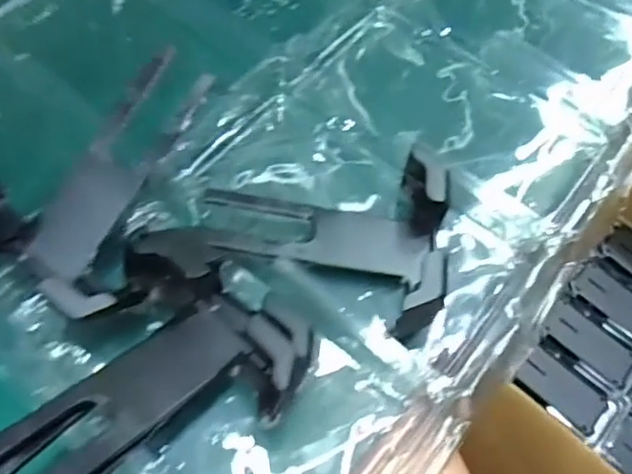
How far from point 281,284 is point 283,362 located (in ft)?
0.200

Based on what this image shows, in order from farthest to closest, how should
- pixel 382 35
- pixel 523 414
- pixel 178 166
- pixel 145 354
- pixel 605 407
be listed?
pixel 605 407, pixel 523 414, pixel 382 35, pixel 178 166, pixel 145 354

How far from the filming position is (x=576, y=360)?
2.173 feet

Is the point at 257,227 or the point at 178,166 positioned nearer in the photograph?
the point at 257,227

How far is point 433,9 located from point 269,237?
0.848 ft

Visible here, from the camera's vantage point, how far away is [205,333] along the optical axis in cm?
26.2

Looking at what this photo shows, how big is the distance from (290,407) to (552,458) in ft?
0.908

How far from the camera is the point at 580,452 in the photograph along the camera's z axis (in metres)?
0.446

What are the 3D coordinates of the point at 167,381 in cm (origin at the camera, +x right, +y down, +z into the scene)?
(-5.9, 5.8, 24.5)

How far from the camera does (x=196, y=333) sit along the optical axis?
0.863 ft

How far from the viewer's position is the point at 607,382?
65.3cm

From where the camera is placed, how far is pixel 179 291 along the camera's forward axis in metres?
0.265

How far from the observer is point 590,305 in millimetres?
694

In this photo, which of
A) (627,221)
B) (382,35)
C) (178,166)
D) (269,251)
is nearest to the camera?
(269,251)

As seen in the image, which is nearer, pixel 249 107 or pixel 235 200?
pixel 235 200

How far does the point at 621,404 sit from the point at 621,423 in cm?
2.0

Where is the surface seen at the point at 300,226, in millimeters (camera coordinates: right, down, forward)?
(-8, -5, 298)

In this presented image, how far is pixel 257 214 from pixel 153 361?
87 mm

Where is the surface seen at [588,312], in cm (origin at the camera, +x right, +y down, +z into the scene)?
(30.8, 8.6, 68.9)

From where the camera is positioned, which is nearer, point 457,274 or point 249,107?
point 457,274

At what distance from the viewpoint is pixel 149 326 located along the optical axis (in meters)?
0.285

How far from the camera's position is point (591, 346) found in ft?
2.200

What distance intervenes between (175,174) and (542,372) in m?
0.493
